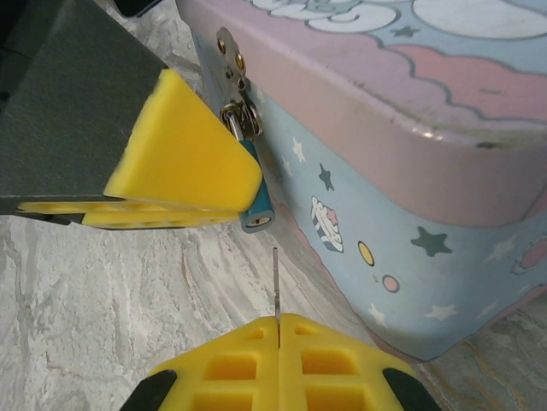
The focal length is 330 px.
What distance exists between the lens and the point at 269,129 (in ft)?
0.353

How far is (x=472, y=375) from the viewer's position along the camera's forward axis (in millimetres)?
129

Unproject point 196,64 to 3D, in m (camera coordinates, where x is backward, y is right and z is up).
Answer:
(-0.337, -0.080, 0.143)

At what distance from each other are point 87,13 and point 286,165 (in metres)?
0.066

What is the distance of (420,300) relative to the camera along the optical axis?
7.2cm

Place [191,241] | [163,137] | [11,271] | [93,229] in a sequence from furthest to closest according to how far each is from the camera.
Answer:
[11,271]
[93,229]
[191,241]
[163,137]

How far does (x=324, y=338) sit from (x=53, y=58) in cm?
9.3

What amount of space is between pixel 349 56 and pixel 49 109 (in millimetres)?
70

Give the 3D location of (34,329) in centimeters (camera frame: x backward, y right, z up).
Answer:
(-24.6, -17.9, -9.2)

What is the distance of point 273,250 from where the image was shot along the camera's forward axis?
18.6 cm

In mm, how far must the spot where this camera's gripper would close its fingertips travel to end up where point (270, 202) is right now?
38

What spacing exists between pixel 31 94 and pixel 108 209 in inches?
1.35

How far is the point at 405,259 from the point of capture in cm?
6.6

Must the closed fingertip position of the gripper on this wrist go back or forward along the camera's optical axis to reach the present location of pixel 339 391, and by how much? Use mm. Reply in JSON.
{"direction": "back", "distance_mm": 35}

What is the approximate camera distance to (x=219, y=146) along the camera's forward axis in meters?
0.091

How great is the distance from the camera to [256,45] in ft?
0.282

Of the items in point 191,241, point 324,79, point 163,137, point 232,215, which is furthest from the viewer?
point 191,241

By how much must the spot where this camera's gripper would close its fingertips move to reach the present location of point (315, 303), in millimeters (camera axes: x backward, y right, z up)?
(-75, 20, -14)

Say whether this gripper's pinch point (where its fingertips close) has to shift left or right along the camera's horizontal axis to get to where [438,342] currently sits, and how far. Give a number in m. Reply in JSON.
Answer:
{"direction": "right", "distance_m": 0.040}

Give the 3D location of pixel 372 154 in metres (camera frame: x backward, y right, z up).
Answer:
(-0.056, 0.016, 0.009)

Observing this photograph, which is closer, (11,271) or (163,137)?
(163,137)

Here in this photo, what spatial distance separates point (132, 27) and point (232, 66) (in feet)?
1.469

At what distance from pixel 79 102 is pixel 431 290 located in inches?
3.55

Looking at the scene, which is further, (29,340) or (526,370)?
(29,340)

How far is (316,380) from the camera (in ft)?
0.197

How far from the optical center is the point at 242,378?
74mm

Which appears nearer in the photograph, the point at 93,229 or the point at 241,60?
the point at 241,60
